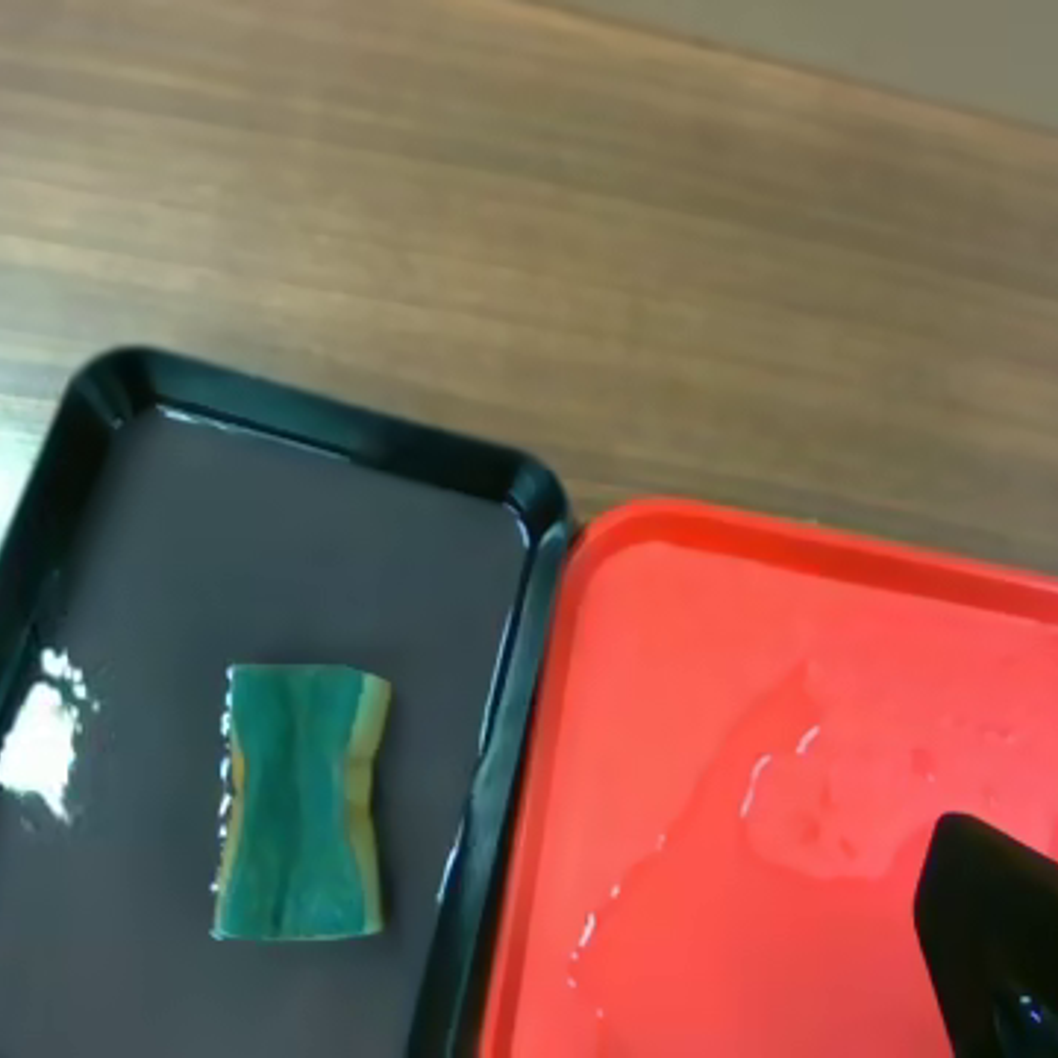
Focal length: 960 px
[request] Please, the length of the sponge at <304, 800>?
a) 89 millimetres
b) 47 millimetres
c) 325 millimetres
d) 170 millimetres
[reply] a
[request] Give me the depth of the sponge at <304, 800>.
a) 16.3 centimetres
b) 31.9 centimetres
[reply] b
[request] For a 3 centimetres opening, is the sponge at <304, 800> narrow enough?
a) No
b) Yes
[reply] a
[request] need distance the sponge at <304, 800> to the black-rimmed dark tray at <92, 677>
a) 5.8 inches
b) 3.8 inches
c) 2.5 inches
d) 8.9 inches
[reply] b
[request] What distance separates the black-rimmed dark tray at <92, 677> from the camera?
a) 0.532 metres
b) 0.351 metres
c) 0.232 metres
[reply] b
